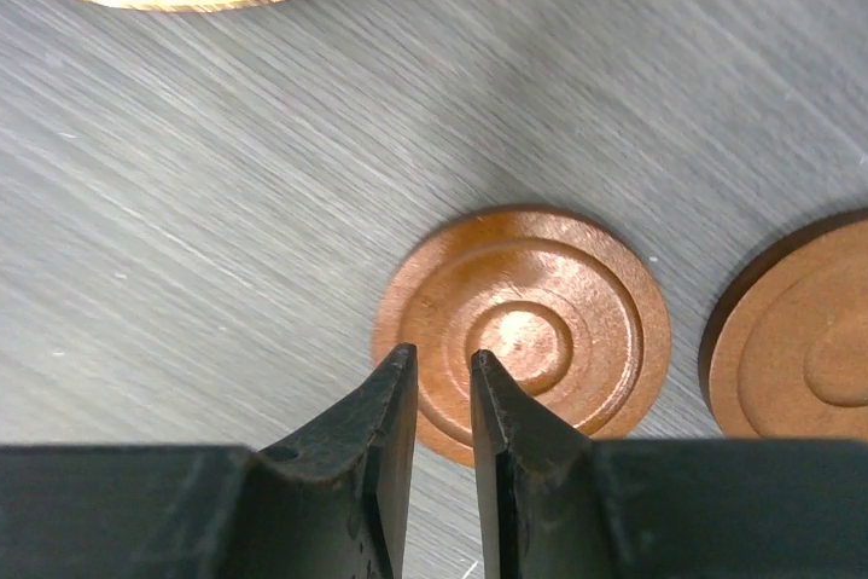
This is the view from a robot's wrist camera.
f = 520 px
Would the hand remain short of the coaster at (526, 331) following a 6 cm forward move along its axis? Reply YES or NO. NO
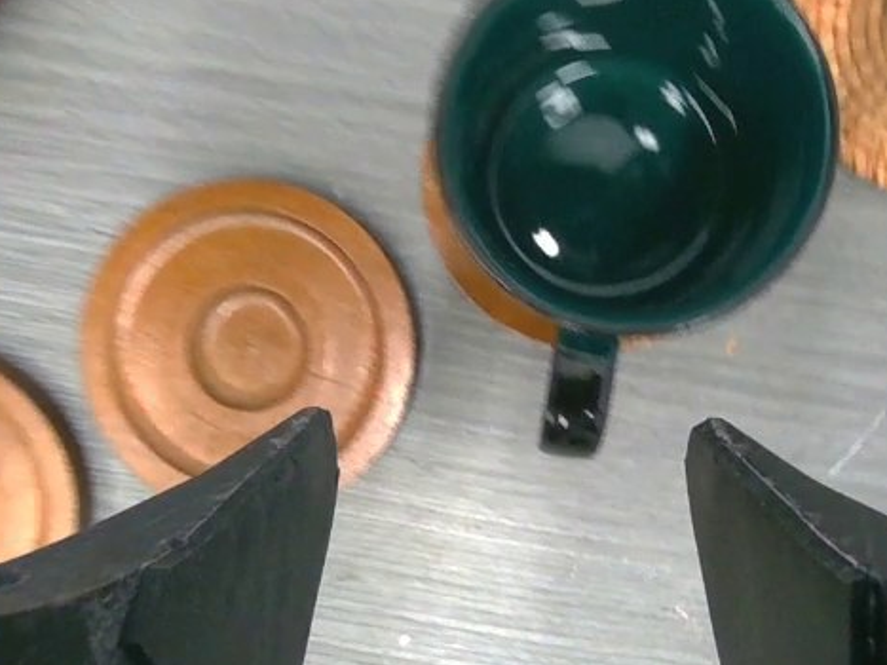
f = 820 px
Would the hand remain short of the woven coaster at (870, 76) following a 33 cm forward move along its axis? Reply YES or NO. NO
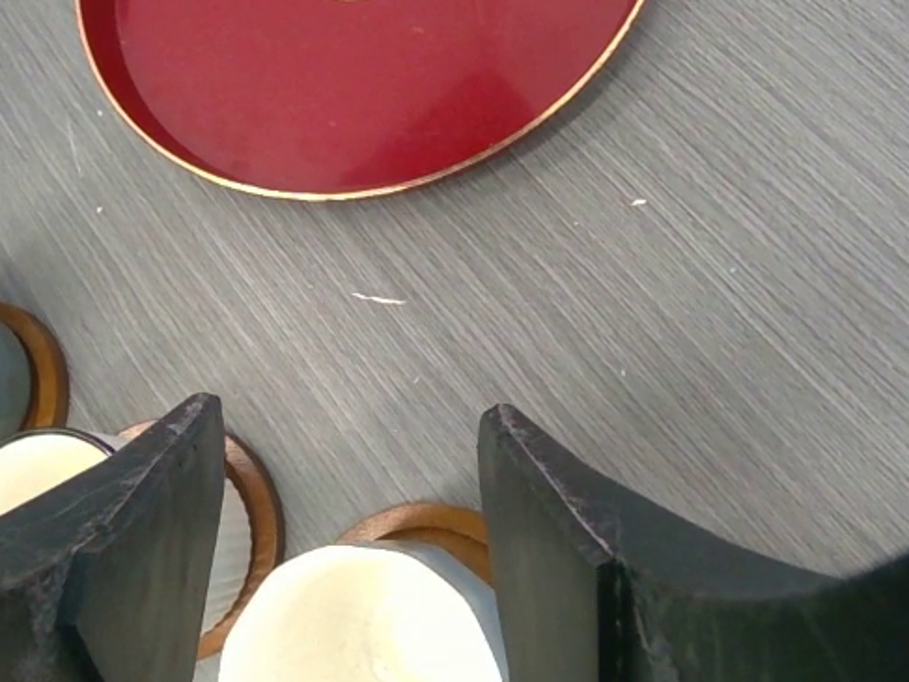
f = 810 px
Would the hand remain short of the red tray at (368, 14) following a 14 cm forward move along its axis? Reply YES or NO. YES
